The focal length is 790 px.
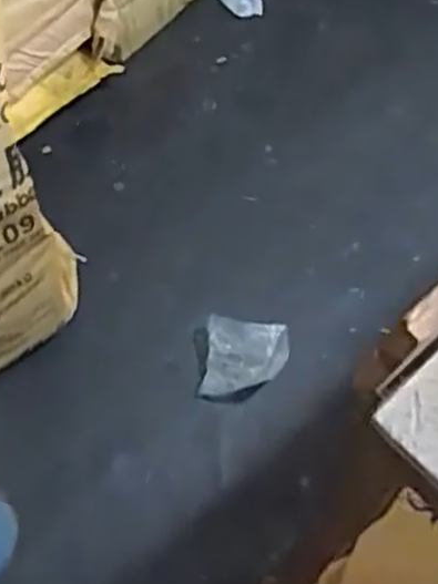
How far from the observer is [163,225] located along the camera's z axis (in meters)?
1.516

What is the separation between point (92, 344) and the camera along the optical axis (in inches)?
53.25

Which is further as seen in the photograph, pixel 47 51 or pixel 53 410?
pixel 47 51

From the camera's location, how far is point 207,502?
125.0cm

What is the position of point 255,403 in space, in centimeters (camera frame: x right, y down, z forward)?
(5.5, 17.5, 134.1)

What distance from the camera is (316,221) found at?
1.534 m

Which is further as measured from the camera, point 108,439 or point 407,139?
point 407,139

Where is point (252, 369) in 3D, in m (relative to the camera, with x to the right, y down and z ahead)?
(0.051, 0.122, 1.349)

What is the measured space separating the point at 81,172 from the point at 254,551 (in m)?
0.749

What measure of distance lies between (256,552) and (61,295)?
0.481 m

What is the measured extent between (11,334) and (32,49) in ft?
1.803

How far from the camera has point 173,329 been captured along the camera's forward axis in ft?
4.580

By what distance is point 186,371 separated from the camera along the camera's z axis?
1.353 meters

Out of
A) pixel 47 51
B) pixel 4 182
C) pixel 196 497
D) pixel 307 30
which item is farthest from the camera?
pixel 307 30

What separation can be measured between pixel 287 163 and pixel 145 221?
31.2 cm

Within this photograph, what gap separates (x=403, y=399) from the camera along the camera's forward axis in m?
0.576

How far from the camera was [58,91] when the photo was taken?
154.7 cm

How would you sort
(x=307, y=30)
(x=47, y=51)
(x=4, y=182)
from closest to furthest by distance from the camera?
(x=4, y=182) < (x=47, y=51) < (x=307, y=30)

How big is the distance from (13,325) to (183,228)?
418mm

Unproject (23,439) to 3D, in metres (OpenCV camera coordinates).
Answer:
(-0.303, 0.225, 1.249)

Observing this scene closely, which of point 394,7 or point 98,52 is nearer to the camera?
point 98,52

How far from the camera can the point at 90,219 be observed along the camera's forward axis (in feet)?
4.914

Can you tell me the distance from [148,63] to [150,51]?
0.040 metres
